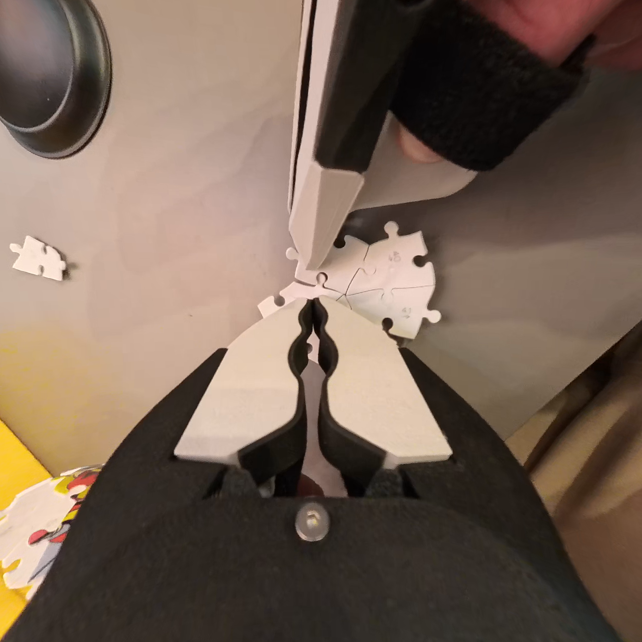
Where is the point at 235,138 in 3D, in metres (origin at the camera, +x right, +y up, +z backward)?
(-0.044, 0.093, -0.145)

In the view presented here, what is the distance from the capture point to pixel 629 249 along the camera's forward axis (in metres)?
0.12

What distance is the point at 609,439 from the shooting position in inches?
5.45

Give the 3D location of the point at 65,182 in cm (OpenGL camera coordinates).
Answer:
(-15.8, 8.5, -17.2)

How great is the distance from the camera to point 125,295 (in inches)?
6.87

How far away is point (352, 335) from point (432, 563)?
0.215ft

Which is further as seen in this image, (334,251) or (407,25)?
(334,251)

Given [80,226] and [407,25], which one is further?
[80,226]

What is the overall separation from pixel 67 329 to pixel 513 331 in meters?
0.27

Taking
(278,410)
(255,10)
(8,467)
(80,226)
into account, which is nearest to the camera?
(278,410)

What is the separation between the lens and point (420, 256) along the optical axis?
13.3 cm

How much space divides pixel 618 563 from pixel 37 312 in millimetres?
359

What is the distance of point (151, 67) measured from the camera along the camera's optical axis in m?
0.15

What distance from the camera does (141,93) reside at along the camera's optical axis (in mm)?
153

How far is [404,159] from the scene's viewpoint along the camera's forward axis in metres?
0.09

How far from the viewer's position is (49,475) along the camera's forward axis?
213mm

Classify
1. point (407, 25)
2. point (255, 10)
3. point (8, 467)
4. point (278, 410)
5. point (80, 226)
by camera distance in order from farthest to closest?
point (8, 467)
point (80, 226)
point (255, 10)
point (278, 410)
point (407, 25)

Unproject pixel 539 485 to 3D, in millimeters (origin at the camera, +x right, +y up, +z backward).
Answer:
(116, -88, -153)

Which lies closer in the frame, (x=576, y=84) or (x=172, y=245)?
(x=576, y=84)

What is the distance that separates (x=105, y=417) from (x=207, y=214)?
15.7 centimetres

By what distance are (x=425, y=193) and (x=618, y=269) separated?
88 mm

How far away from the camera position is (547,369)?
0.419 ft

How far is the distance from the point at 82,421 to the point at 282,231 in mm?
199
